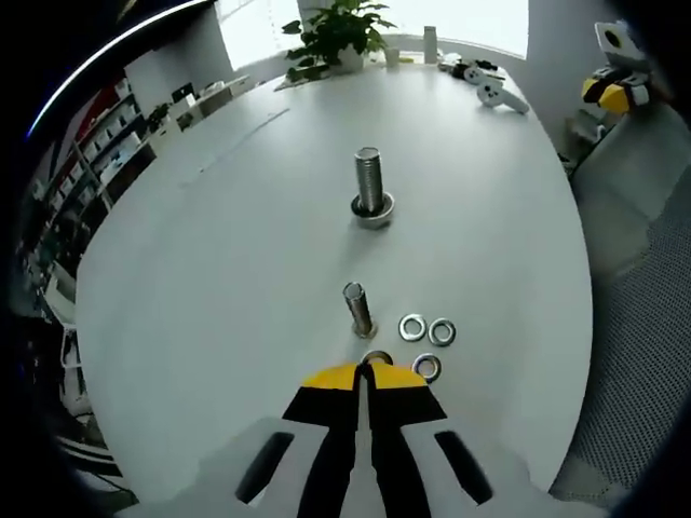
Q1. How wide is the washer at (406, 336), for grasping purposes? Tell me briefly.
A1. Close to 0.8 inches.

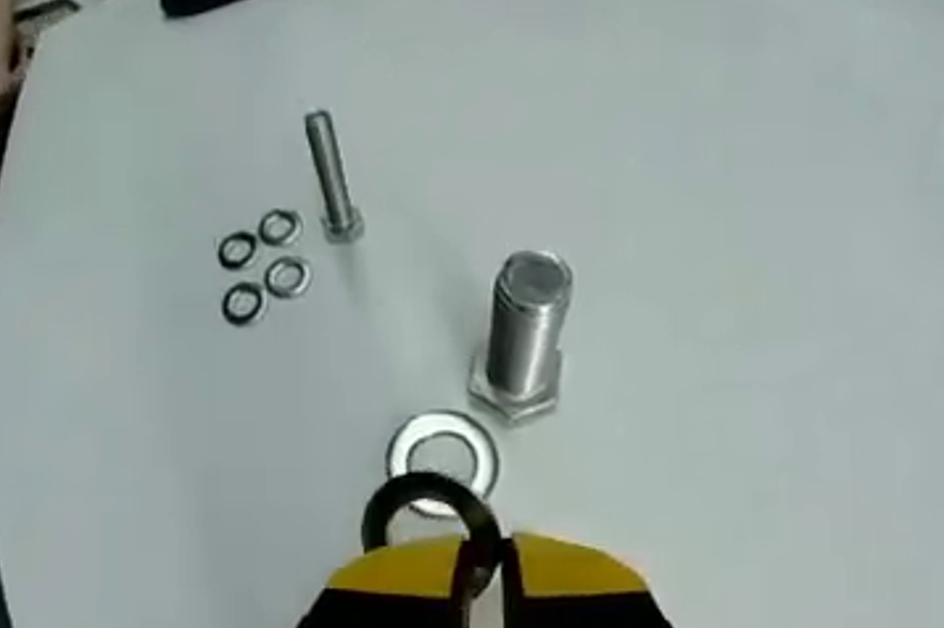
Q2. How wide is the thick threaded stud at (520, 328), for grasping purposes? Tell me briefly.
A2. Close to 0.8 inches.

